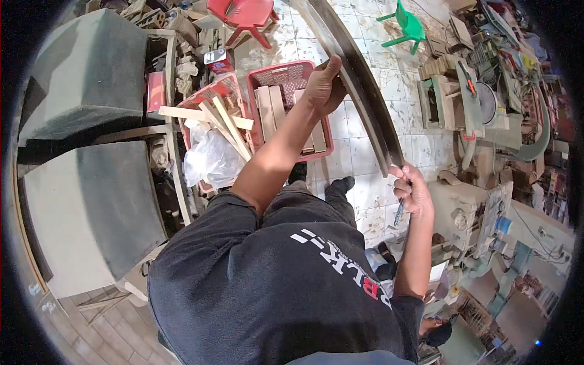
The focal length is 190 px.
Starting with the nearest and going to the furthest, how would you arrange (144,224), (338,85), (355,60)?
(355,60) → (338,85) → (144,224)

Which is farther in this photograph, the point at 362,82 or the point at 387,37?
the point at 387,37

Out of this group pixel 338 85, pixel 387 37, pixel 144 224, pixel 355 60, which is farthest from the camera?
pixel 387 37

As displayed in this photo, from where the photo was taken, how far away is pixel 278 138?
0.356 metres

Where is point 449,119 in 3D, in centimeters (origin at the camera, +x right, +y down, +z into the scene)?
(123.0, -52.6, 104.8)

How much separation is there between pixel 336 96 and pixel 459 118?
1470mm

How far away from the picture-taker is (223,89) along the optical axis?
0.842 metres

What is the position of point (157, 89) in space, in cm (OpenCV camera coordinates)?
(-67.2, -47.1, 64.7)

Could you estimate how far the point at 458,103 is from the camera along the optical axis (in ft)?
3.132

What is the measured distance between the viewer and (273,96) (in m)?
1.097

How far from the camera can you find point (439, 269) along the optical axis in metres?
1.074

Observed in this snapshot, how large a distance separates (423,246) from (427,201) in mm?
110

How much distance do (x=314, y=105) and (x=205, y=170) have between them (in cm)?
57.0

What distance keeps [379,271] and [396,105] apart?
139.7cm

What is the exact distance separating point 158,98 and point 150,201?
49.0 centimetres

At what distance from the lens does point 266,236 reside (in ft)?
0.740

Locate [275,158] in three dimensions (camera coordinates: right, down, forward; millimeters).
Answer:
(-38, -54, 363)

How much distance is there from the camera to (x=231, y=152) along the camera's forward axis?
75.1cm

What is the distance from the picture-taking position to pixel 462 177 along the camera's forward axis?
1.458 m

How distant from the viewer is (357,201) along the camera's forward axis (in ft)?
4.888

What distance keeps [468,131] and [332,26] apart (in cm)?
115.9

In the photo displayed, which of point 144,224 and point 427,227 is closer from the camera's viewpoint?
point 427,227

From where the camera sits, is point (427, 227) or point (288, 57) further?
point (288, 57)
